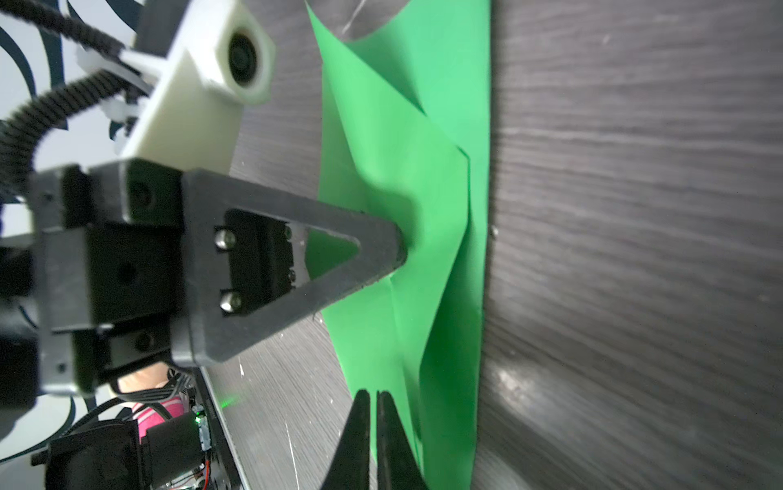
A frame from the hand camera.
lateral move to align with the paper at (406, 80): Right: 0.013 metres
fingertip plane to the paper: 0.049 metres
